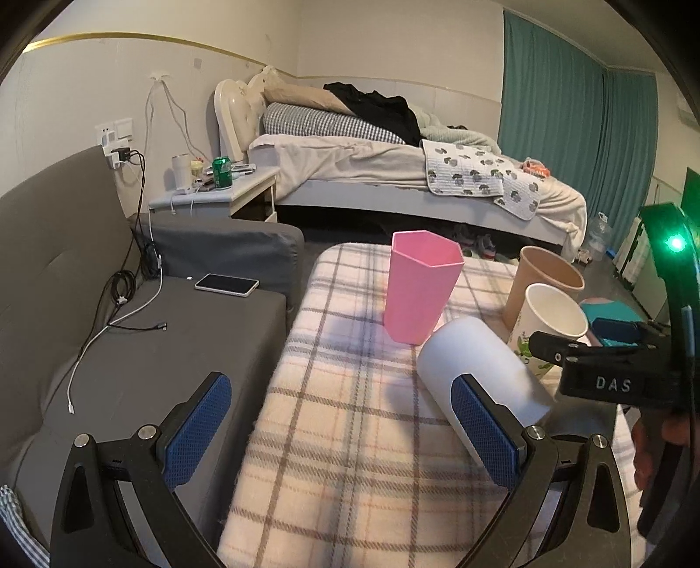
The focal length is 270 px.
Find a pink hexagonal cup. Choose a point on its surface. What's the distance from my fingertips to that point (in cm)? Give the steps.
Where the fingertips would meet: at (339, 369), depth ≈ 13.1 cm
Pink hexagonal cup: at (416, 294), depth ≈ 21.8 cm
Ahead = object depth - fingertip depth = 21.8 - 13.1 = 8.7 cm
Right of the fingertips ≈ 6.4 cm
Down from the fingertips ≈ -3.9 cm
Distance = √(ahead² + right² + down²) = √(8.7² + 6.4² + (-3.9)²) = 11.5 cm
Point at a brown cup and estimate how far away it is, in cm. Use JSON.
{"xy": [567, 277], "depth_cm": 23.6}
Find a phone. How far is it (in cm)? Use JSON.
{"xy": [212, 282], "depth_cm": 64.7}
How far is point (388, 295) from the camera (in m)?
0.243
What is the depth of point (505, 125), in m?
1.989
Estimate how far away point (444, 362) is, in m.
0.174
